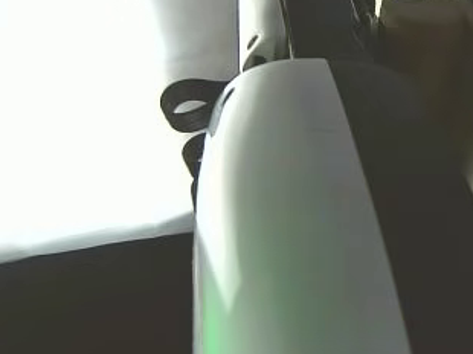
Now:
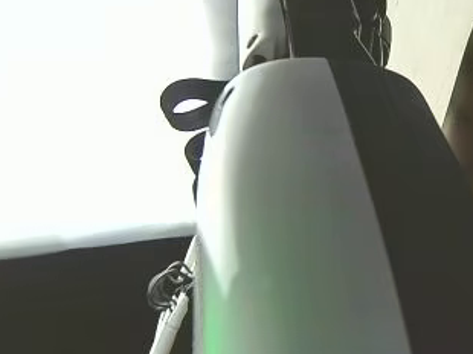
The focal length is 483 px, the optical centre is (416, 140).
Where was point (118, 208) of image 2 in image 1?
[76, 212]
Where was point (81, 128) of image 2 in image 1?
[31, 131]
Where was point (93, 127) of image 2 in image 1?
[44, 129]
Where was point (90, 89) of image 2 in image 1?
[37, 90]
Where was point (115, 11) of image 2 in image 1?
[56, 8]
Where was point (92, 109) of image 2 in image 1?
[41, 110]
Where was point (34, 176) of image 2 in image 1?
out of view
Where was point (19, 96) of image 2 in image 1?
out of view
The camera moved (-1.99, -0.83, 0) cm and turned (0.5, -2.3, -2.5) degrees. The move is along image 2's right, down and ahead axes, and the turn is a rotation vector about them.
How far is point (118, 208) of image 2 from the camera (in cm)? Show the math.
In image 1: (76, 212)
Lens distortion: too large to triangulate
Depth by eye ~ 50.1 cm
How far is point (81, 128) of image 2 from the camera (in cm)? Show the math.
In image 1: (31, 131)
Lens distortion: too large to triangulate
Depth by eye ~ 42.1 cm
